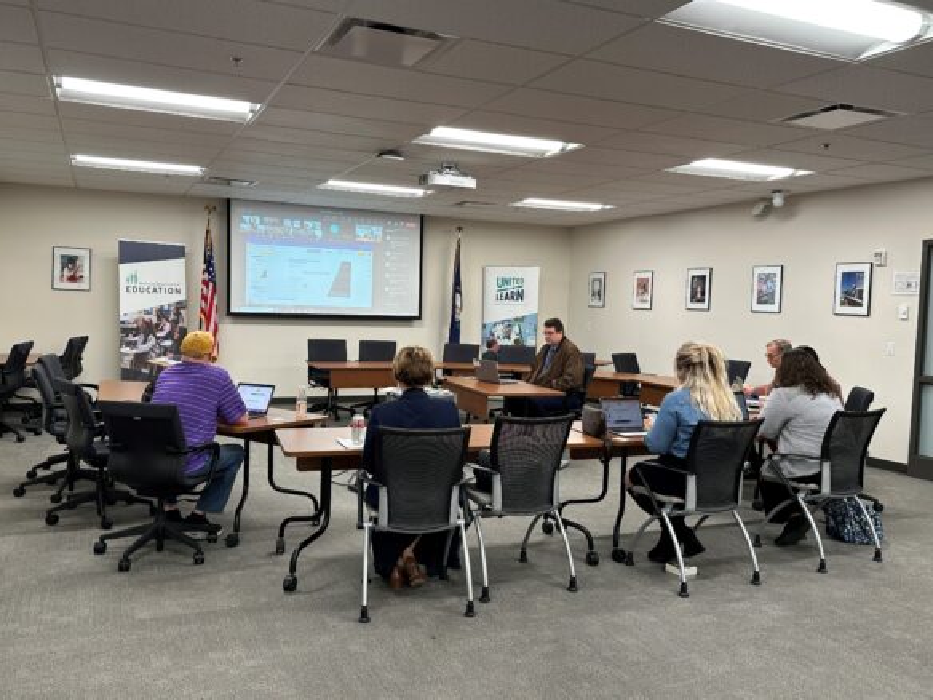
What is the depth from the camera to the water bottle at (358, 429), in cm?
410.9
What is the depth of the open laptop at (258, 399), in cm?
476.6
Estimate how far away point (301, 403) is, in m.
4.648
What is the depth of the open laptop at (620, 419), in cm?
455.9
